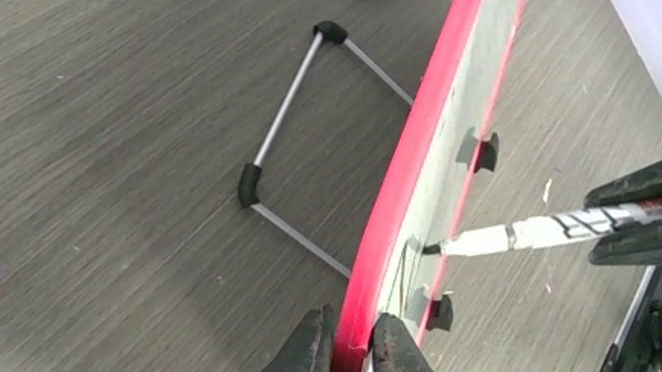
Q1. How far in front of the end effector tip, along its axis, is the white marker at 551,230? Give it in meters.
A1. 0.053 m

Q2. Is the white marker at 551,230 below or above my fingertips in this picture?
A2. above

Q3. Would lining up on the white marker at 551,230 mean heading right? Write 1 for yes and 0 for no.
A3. 1

